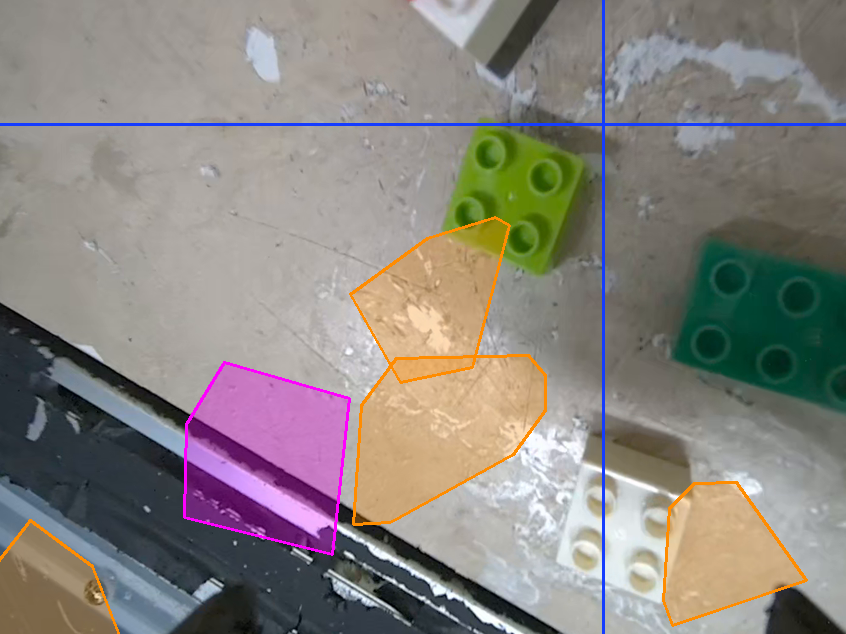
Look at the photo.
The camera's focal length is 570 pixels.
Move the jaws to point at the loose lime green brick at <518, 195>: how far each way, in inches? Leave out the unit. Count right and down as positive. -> (0.1, -1.6)
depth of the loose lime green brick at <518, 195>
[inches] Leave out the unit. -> 6.1
